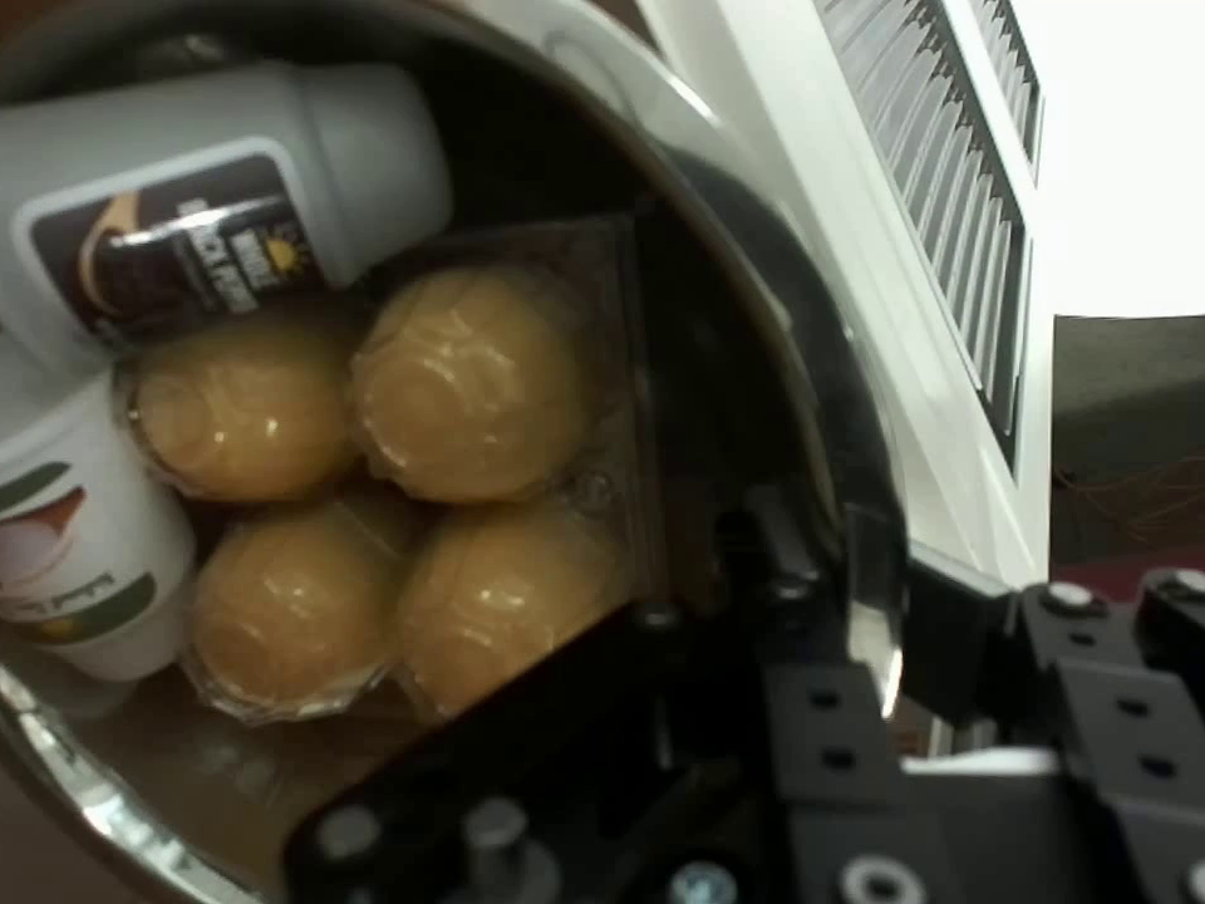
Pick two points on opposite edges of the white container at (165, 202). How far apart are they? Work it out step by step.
Actual size ≈ 4.0 cm
Edge pixels: (178, 80), (210, 318)
Size in pixels = √((210 - 178)² + (318 - 80)²) = 240 px
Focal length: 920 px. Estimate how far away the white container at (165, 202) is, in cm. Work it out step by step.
Depth = focal length · actual size / size in pixels = 920 · 4.0 / 240 = 15.3 cm
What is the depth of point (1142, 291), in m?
0.700
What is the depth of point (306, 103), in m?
0.157
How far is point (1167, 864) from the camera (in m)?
0.075
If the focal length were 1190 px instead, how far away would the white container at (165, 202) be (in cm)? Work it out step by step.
Depth = focal length · actual size / size in pixels = 1190 · 4.0 / 240 = 19.8 cm
